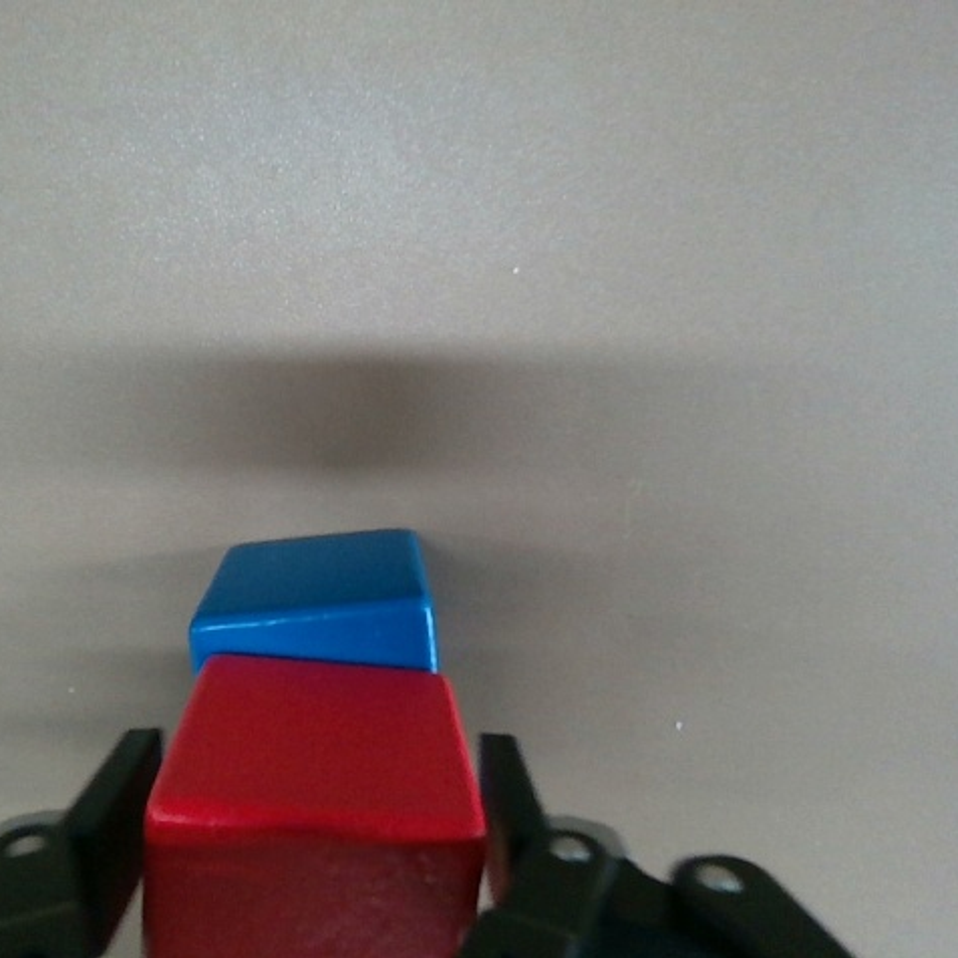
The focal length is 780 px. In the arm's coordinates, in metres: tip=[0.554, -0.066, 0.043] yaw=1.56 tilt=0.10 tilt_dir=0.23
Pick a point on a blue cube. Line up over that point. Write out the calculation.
Blue cube: at (323, 606)
Where the gripper would land: (326, 769)
Offset right in the picture ≈ 0.001 m
Offset up in the picture ≈ 0.035 m
Picture right, in the arm's axes = (cos(yaw), sin(yaw)) = (cos(1.56), sin(1.56)) = (0.011, 1.000)
Picture up, in the arm's axes = (-sin(yaw), cos(yaw)) = (-1.000, 0.011)
Move = offset right * picture right + offset up * picture up = 0.001 * (0.011, 1.000) + 0.035 * (-1.000, 0.011) = (-0.035, 0.001) m
New position = tip + move = (0.554, -0.066) + (-0.035, 0.001) = (0.519, -0.065) m
Distance to move = sqrt((-0.035)^2 + 0.001^2) = 0.035 m
Already lined up (within 0.02 m)? 0.035 >= 0.02, so no
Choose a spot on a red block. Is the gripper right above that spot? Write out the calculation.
Red block: at (312, 797)
Where the gripper would land: (326, 769)
Offset right in the picture ≈ 0.000 m
Offset up in the picture ≈ 0.022 m (as if seen from straight overhead; perspective puts the point's pixel below the landing spot)
Picture right, in the arm's axes = (cos(yaw), sin(yaw)) = (cos(1.56), sin(1.56)) = (0.011, 1.000)
Picture up, in the arm's axes = (-sin(yaw), cos(yaw)) = (-1.000, 0.011)
Move = offset right * picture right + offset up * picture up = 0.000 * (0.011, 1.000) + 0.022 * (-1.000, 0.011) = (-0.022, 0.000) m
New position = tip + move = (0.554, -0.066) + (-0.022, 0.000) = (0.532, -0.066) m
Distance to move = sqrt((-0.022)^2 + 0.000^2) = 0.022 m
Lined up (within 0.02 m)? 0.022 >= 0.02, so no
